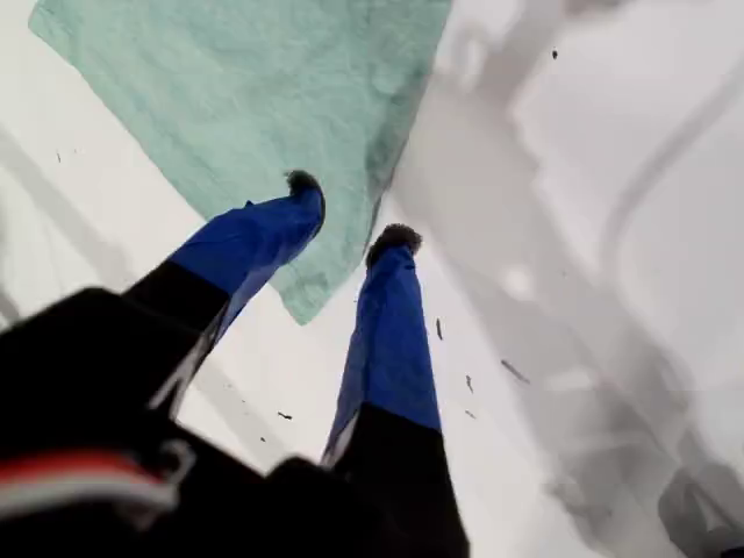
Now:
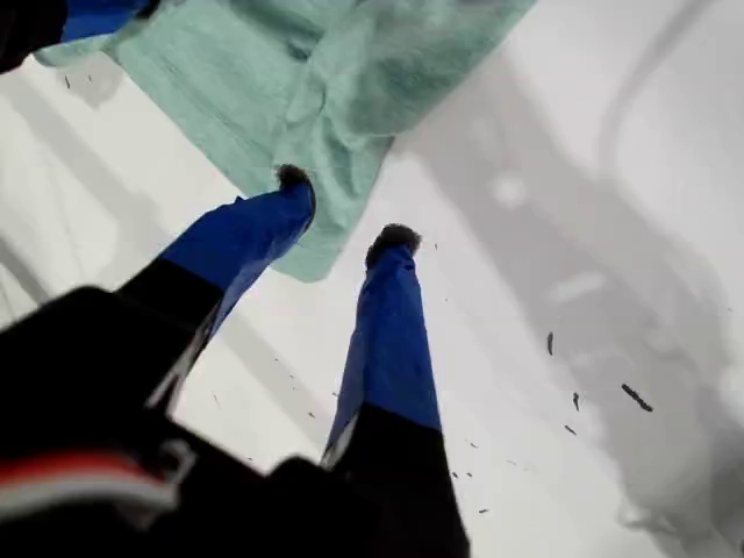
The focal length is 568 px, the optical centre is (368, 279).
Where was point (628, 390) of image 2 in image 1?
[508, 366]
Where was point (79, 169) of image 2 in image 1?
[70, 228]
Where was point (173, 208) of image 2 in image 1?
[143, 253]
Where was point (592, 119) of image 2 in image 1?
[436, 130]
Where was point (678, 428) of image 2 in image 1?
[554, 398]
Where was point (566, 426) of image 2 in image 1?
[467, 412]
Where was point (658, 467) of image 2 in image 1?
[548, 443]
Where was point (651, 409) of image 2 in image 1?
[529, 383]
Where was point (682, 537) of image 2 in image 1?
[585, 519]
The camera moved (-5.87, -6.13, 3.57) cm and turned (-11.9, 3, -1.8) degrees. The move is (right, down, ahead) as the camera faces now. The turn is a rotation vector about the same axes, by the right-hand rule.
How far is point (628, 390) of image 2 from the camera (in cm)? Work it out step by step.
In image 1: (508, 366)
Lens distortion: small
Without the rotation = (508, 366) rotated by (11.9, -3, 1.8) degrees = (475, 251)
Shift in x = 475 - 628 = -153 px
Pixels from centre = 475 - 368 = 107 px
Depth = (focal length * move right - pixels from centre * move ahead) / shift = (568 * (-5.87) - 107 * 3.57) / (-153) = (-3334.16 - 381.99) / (-153) = -3716.15 / (-153) = 24.3 cm
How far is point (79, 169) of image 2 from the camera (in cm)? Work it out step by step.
In image 1: (70, 228)
Lens distortion: small
Without the rotation = (70, 228) rotated by (11.9, -3, 1.8) degrees = (20, 91)
Shift in y = 91 - 169 = -78 px
Pixels from centre = 91 - 279 = -188 px
Depth = (focal length * move down - pixels from centre * move ahead) / shift = (568 * (-6.13) - (-188) * 3.57) / (-78) = (-3481.84 - (-671.16)) / (-78) = -2810.68 / (-78) = 36.0 cm
